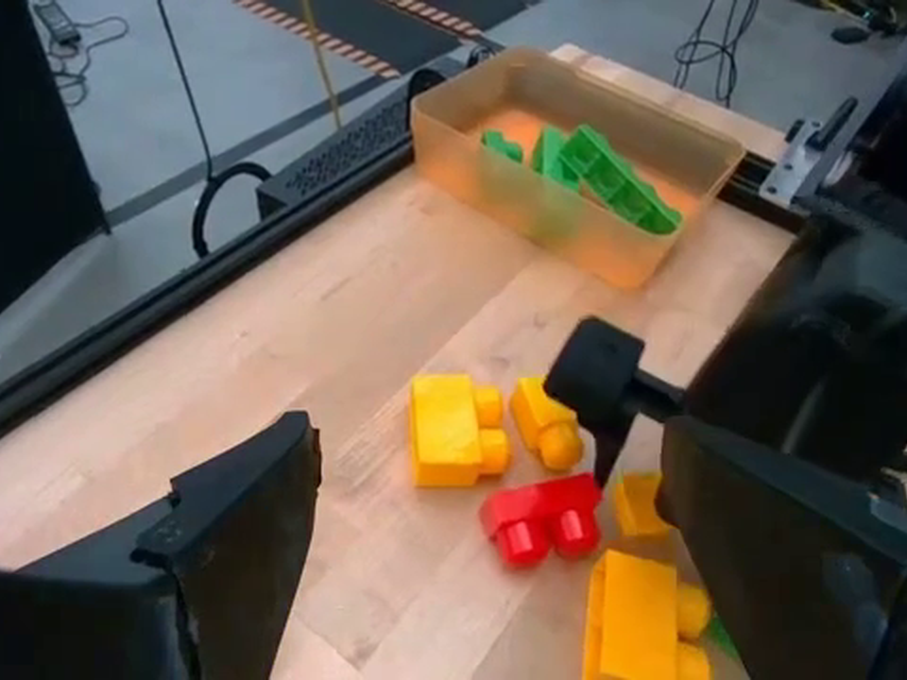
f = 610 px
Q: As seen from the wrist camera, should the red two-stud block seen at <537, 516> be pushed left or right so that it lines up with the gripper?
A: left
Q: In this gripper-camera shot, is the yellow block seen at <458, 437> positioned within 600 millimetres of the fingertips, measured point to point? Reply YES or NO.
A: YES
